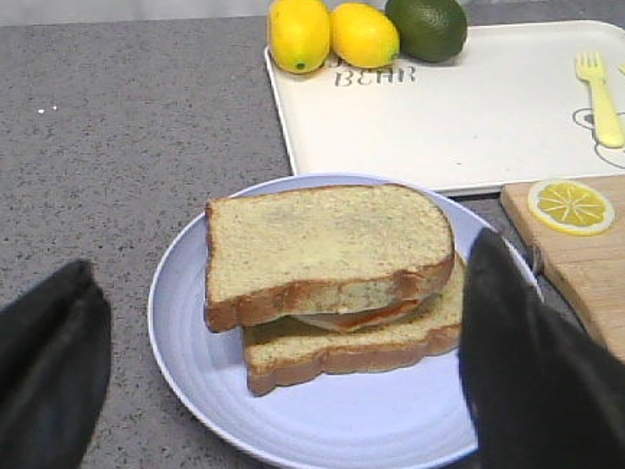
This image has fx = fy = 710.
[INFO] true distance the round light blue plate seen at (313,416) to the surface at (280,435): 0.9 in
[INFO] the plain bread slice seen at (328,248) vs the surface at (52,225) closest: the plain bread slice seen at (328,248)
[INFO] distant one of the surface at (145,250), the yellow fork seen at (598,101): the yellow fork seen at (598,101)
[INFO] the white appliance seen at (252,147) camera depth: not visible
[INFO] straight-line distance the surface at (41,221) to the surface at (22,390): 17.7 in
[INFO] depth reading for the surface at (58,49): 27.7 in
